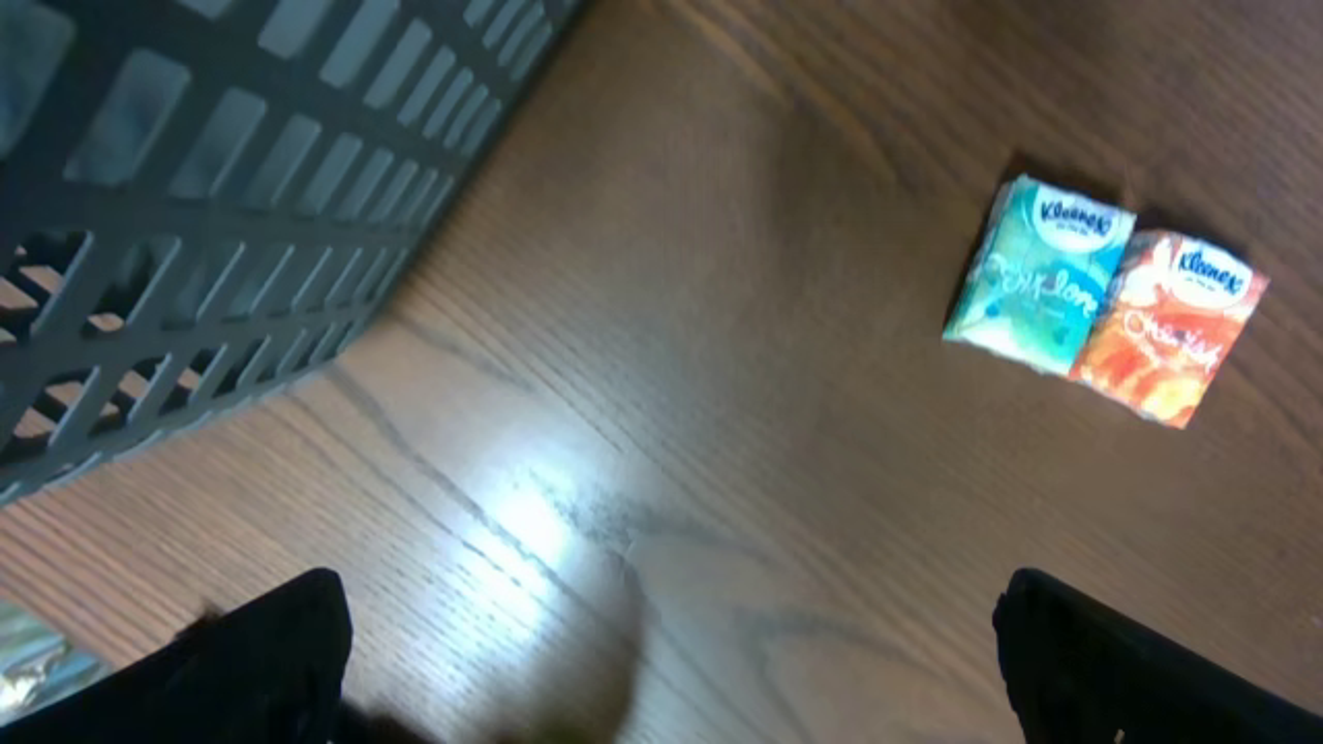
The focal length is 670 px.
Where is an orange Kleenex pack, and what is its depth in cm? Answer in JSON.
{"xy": [1187, 290], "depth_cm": 27.9}
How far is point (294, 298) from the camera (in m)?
0.229
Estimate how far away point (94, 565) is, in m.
0.359
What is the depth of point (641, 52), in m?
0.314
